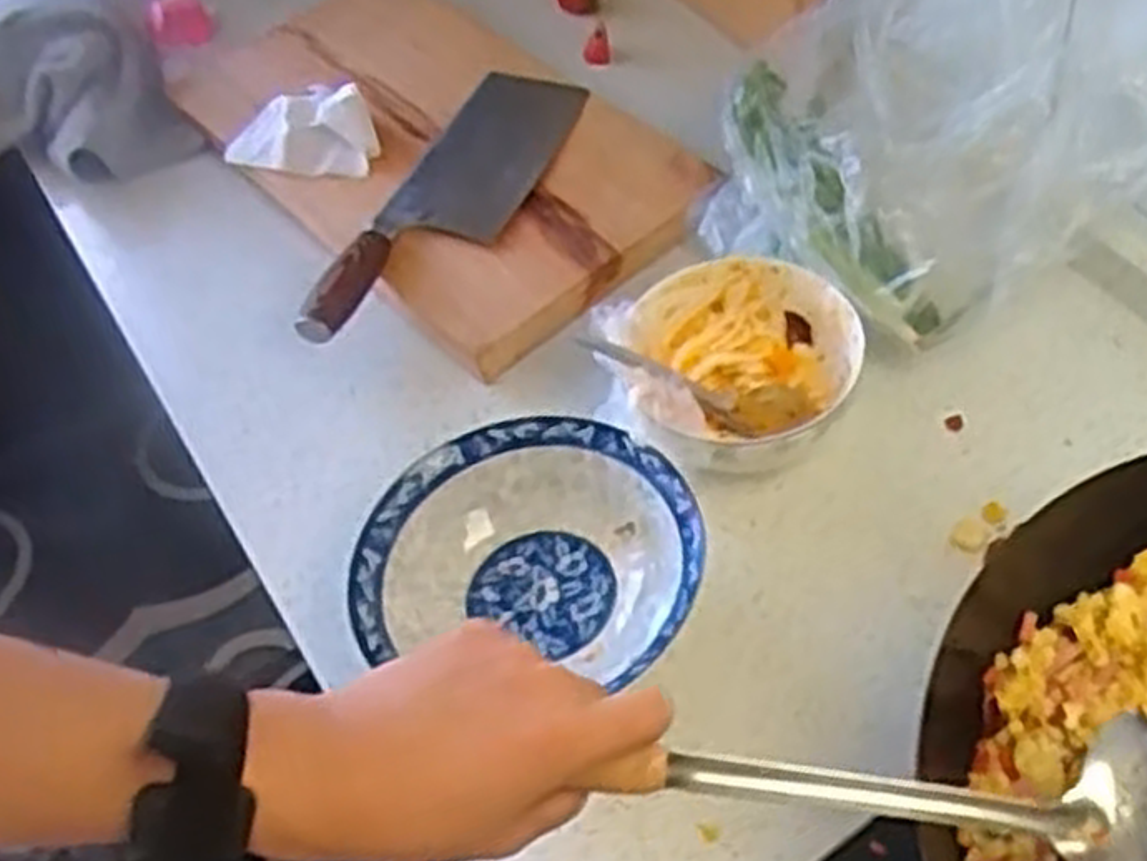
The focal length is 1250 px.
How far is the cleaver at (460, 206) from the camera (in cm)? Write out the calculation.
Edges: (537, 78), (320, 343)
Real span ≈ 26.1 cm
Span in the image = √((537 − 320)² + (343 − 78)²) = 343 px
Distance = focal length × real span / span in the image = 1250 × 26.1 / 343 = 95.1 cm
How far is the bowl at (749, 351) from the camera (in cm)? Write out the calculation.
Edges: (600, 327), (863, 327)
Real span ≈ 17.2 cm
Span in the image = 863 − 600 = 263 px
Distance = focal length × real span / span in the image = 1250 × 17.2 / 263 = 81.7 cm
